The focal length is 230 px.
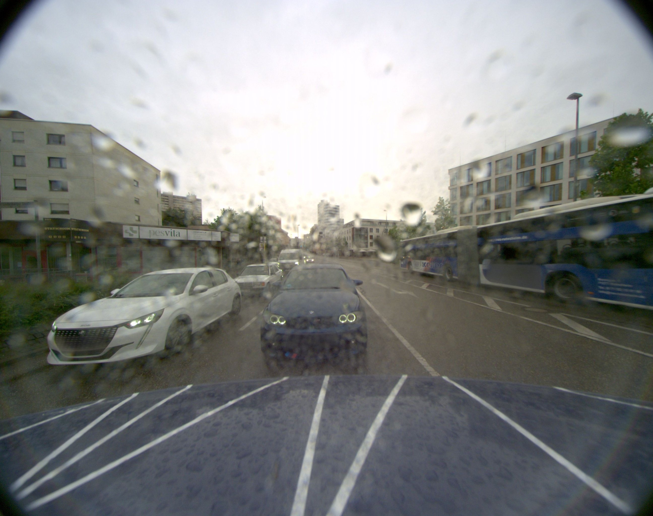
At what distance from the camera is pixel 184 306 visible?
432 centimetres

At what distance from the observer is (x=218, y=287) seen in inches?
234

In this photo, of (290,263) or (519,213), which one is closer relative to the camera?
(290,263)

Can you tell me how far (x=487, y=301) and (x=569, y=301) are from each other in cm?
202

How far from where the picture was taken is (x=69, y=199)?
90.4ft

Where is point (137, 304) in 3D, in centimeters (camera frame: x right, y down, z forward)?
(-334, 77, 402)

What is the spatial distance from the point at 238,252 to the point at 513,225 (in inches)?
1407

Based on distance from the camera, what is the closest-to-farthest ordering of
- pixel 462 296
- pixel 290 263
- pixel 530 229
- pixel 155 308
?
pixel 155 308 → pixel 530 229 → pixel 462 296 → pixel 290 263

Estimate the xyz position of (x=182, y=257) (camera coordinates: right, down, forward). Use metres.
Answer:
(-11.92, -0.23, 18.74)

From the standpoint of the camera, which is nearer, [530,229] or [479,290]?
[530,229]

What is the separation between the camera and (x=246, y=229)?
41542 millimetres

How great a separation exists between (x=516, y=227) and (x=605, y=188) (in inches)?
296

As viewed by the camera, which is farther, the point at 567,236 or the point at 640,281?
the point at 567,236

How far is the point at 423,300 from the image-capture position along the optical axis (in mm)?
8385

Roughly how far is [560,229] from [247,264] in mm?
36871

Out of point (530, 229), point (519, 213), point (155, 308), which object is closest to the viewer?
point (155, 308)

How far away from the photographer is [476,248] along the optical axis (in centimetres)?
1030

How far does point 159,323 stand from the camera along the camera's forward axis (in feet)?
12.0

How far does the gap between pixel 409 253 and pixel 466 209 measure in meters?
38.9

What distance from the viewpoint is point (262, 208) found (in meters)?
52.8

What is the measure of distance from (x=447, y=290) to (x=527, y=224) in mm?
4056

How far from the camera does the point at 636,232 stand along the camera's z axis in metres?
5.18

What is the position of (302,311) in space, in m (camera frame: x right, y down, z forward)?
(-0.40, 0.80, 3.62)
